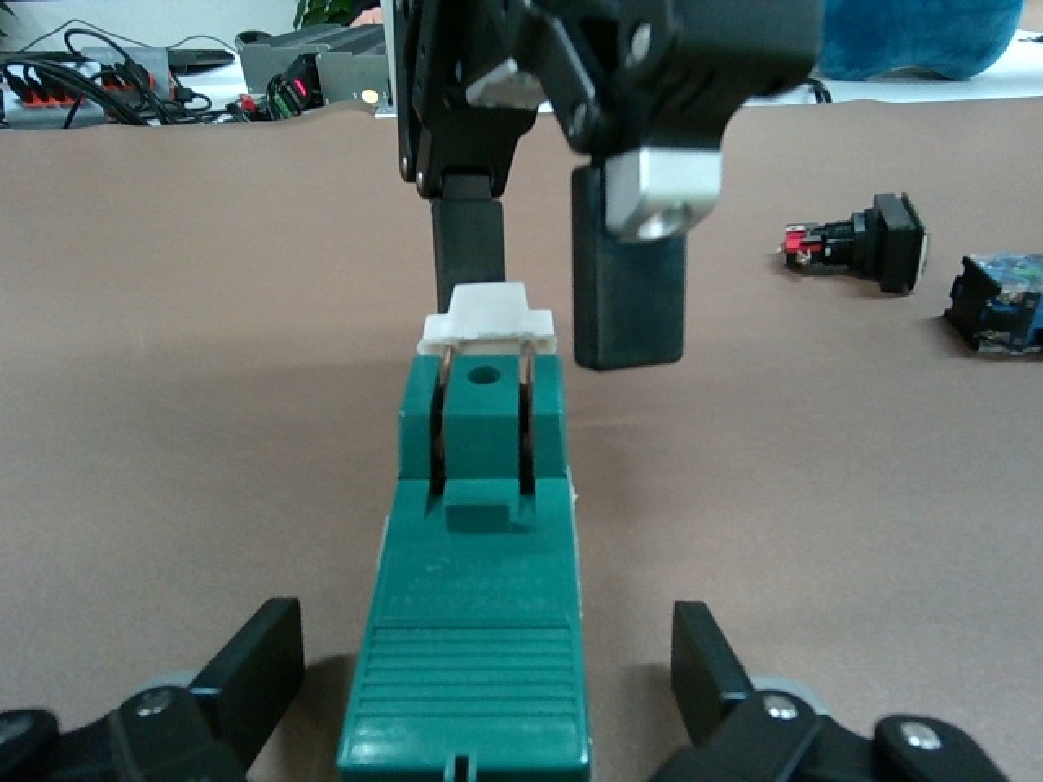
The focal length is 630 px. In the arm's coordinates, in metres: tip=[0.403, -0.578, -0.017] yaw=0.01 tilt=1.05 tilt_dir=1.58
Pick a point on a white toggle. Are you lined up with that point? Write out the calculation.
White toggle: pixel (484, 315)
Spot straight below the gripper: (487, 636)
Offset right in the image ≈ 0.000 m
Offset up in the image ≈ 0.066 m
Image right, in the arm's axes = (cos(yaw), sin(yaw)) = (cos(0.01), sin(0.01)) = (1.000, 0.010)
Image up, in the arm's axes = (-sin(yaw), cos(yaw)) = (-0.010, 1.000)
Move = offset right × image right + offset up × image up = 0.000 × (1.000, 0.010) + 0.066 × (-0.010, 1.000) = (-0.001, 0.066) m
Goal = tip + move = (0.403, -0.578) + (-0.001, 0.066) = (0.402, -0.512) m
Distance to move = √((-0.001)² + 0.066²) = 0.066 m
Lined up (within 0.02 m)? 0.066 ≥ 0.02, so no
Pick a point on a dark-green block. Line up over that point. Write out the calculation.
Dark-green block: pixel (475, 619)
Spot straight below the gripper: (487, 636)
Offset right in the image ≈ 0.001 m
Offset up in the image ≈ -0.022 m, ignoring height (the point only appears above the landing spot because of the viewpoint)
Image right, in the arm's axes = (cos(yaw), sin(yaw)) = (cos(0.01), sin(0.01)) = (1.000, 0.010)
Image up, in the arm's axes = (-sin(yaw), cos(yaw)) = (-0.010, 1.000)
Move = offset right × image right + offset up × image up = 0.001 × (1.000, 0.010) + (-0.022) × (-0.010, 1.000) = (0.001, -0.022) m
Goal = tip + move = (0.403, -0.578) + (0.001, -0.022) = (0.404, -0.600) m
Distance to move = √(0.001² + (-0.022)²) = 0.022 m
Already lined up (within 0.02 m)? 0.022 ≥ 0.02, so no
